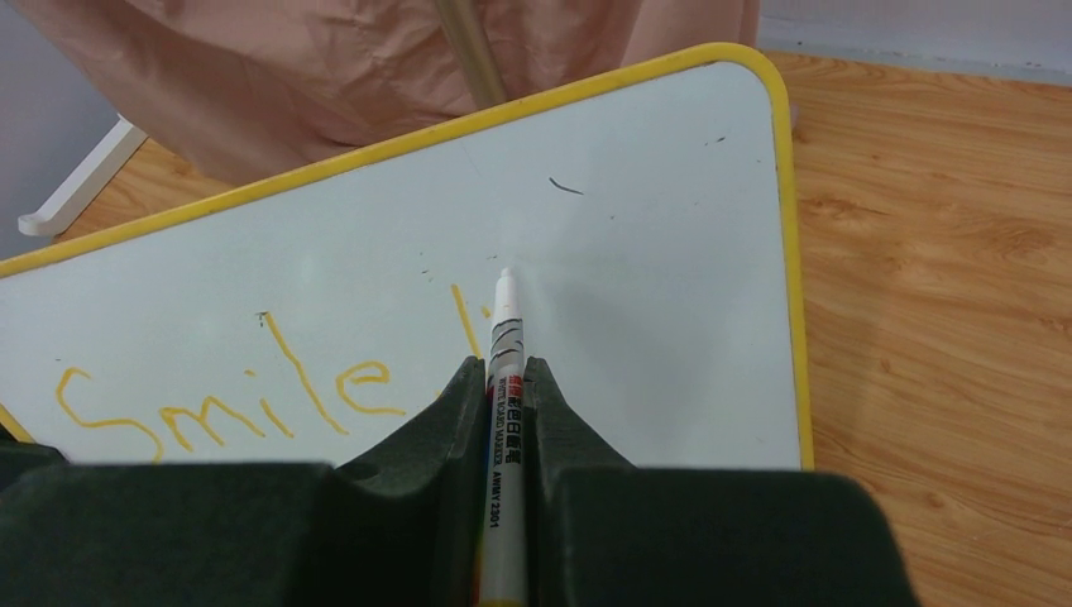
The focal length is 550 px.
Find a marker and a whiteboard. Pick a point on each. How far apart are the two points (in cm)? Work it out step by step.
Marker: pixel (501, 584), depth ≈ 7.7 cm
Whiteboard: pixel (281, 310), depth ≈ 21.7 cm
Difference in the image plane ≈ 10.3 cm
Depth difference = 21.7 - 7.7 = 14.0 cm
Total distance = sqrt(difference in the image plane^2 + depth difference^2) = sqrt(10.3^2 + 14.0^2) = 17.4 cm
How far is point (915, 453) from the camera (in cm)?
32.7
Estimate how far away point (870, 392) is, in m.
0.347
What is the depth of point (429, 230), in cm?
20.2
